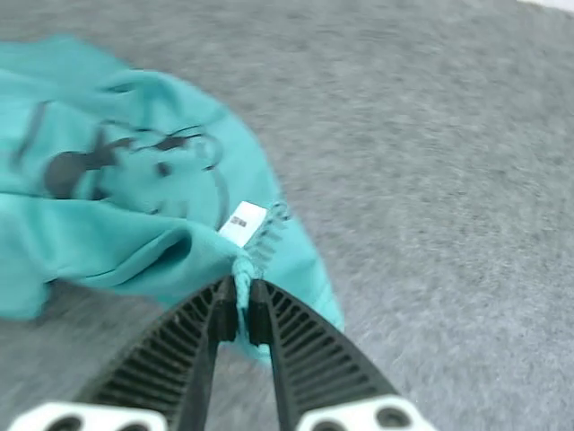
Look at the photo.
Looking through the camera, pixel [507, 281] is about 26.6 cm away.
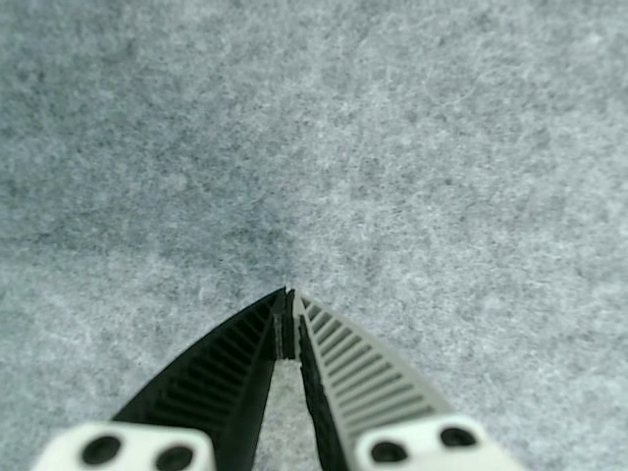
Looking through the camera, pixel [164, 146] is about 12.8 cm away.
